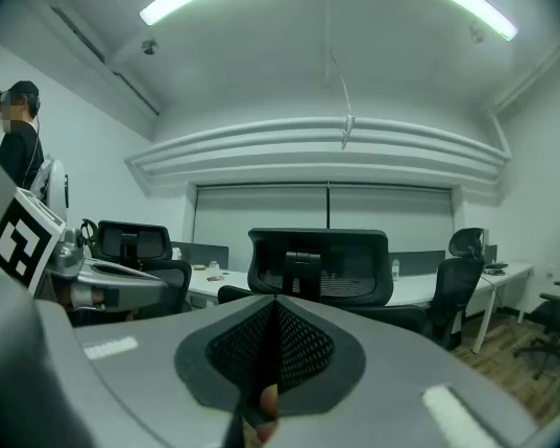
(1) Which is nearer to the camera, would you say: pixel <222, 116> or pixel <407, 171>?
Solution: pixel <407, 171>
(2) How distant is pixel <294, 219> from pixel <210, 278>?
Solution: 106 cm
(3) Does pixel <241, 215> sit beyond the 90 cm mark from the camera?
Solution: yes
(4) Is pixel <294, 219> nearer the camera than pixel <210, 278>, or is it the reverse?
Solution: pixel <210, 278>
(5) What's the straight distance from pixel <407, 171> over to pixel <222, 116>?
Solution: 232 cm
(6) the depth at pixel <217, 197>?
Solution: 196 cm
